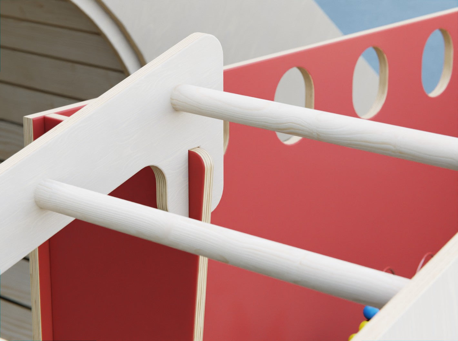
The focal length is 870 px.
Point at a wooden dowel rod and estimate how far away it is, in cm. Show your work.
Location: (224, 245)
Edges: (34, 193), (394, 292)
Span in the image = √((394 - 34)² + (292 - 193)²) = 373 px
Real span ≈ 44.0 cm
Depth = focal length · real span / span in the image = 870 · 44.0 / 373 = 102.6 cm
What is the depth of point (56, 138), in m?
1.151
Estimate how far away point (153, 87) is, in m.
1.242
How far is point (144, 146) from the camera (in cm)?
125.0
